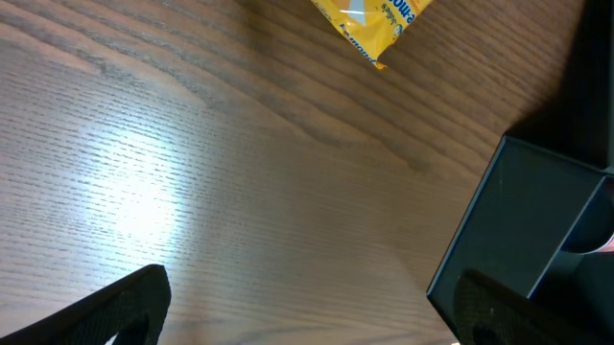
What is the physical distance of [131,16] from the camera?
0.170m

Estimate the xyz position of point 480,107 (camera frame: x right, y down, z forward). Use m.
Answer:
(0.136, -0.052, 0.247)

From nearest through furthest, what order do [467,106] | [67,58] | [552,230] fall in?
[67,58]
[552,230]
[467,106]

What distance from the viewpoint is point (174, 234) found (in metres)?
0.231

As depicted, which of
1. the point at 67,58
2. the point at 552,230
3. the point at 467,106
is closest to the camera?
the point at 67,58

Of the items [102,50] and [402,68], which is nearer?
[102,50]

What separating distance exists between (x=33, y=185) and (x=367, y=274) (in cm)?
26.6

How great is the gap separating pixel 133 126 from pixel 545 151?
28.2 centimetres

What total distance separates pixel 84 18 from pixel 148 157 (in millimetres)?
84

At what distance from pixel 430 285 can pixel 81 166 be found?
12.65 inches

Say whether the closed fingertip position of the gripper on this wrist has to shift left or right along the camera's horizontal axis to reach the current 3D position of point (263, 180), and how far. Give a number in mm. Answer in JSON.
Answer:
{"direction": "left", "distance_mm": 33}

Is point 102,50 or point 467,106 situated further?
point 467,106

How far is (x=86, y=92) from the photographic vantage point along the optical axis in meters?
0.180

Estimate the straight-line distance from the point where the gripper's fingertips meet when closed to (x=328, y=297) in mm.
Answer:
219

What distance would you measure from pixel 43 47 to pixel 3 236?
0.128m

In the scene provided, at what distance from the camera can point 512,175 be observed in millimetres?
246

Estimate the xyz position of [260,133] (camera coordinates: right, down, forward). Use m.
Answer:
(-0.034, -0.027, 0.214)

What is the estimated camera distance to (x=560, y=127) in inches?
10.85

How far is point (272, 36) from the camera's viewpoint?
0.625 feet

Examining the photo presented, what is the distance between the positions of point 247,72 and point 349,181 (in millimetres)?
112

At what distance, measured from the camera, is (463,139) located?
0.840ft

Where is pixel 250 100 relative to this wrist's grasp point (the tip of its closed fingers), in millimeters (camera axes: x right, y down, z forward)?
(-37, -81, 108)

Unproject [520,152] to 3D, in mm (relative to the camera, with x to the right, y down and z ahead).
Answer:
(165, -16, 242)

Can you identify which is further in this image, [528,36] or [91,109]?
[528,36]

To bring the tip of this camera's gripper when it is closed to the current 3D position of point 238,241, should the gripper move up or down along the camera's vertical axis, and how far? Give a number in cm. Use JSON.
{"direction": "down", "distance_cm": 2.0}

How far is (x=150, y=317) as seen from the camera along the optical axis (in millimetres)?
86

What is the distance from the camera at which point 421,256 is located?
302 mm
